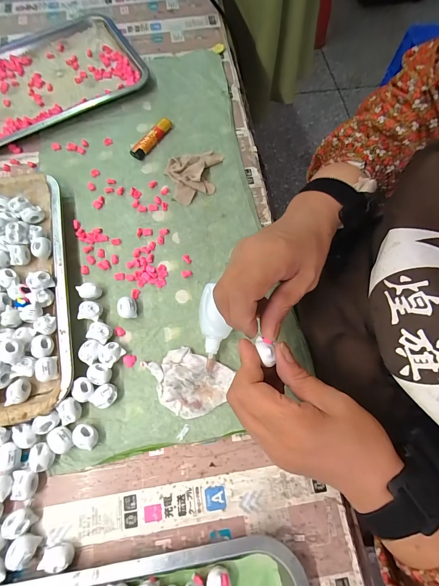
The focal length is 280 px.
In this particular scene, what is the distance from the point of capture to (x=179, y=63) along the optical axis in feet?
1.539

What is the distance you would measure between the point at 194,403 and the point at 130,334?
0.110 metres

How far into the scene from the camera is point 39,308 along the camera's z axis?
330 millimetres

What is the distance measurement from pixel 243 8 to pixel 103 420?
0.833 m

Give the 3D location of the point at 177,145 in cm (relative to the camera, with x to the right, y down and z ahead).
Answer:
(-6.4, -22.5, 43.3)

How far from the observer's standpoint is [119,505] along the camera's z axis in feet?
0.928

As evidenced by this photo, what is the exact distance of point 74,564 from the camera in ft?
0.863

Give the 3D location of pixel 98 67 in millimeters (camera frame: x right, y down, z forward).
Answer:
(-200, -372, 470)

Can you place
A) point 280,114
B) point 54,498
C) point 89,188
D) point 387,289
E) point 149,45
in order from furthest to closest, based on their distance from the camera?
point 280,114 → point 149,45 → point 89,188 → point 54,498 → point 387,289

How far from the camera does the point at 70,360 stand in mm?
310

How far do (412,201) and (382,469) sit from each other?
0.664 ft

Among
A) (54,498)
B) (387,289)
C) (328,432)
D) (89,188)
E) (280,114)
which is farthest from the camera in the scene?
(280,114)

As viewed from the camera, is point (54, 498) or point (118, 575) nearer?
point (118, 575)

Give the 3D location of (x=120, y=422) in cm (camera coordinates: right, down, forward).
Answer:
(-10.7, 14.0, 30.7)

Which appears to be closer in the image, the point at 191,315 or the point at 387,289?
the point at 387,289

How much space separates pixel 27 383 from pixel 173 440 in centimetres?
16.9

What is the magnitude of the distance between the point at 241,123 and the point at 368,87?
4.567ft

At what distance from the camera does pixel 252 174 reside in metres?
0.415

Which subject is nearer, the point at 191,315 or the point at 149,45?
the point at 191,315

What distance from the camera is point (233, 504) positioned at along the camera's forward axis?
283mm

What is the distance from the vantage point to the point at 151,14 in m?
0.500

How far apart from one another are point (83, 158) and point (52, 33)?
0.276 metres

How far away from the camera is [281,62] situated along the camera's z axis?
76.7cm
